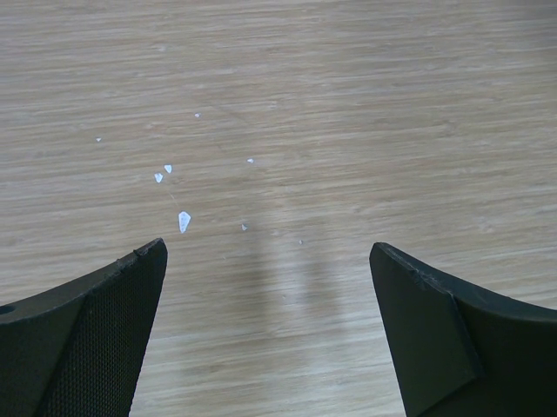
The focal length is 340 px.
Looking at this photo, would you say point (490, 174) is nearer to the camera than point (7, 314)? Write 1 for yes and 0 for no.
Answer:
0
